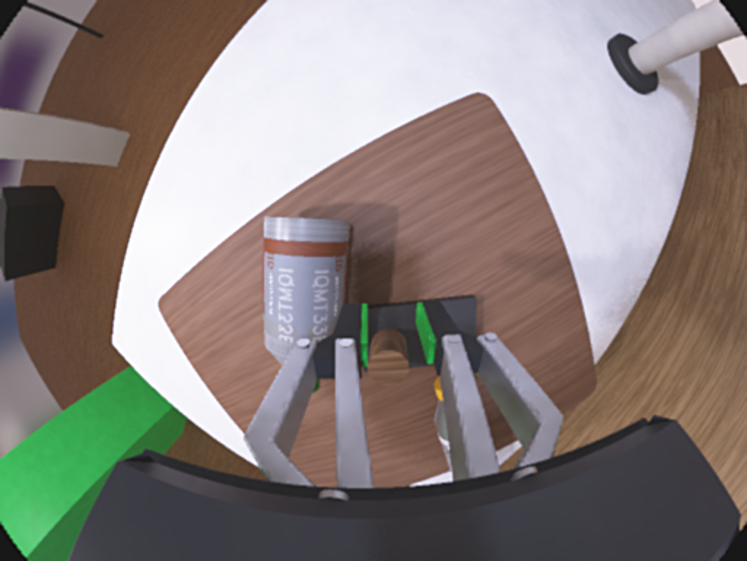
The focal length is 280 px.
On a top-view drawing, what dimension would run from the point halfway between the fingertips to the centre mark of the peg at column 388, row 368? 6.8 centimeters
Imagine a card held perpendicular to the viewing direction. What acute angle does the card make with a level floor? 12°
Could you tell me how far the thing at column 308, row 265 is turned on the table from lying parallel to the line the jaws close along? 84°
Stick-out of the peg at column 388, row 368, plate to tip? 4.5 centimeters
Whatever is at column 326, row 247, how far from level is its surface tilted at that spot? 42°
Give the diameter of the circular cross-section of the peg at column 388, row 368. 3.2 centimeters
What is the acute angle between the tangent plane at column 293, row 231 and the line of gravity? 88°
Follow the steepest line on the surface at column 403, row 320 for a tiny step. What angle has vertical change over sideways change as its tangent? 0°
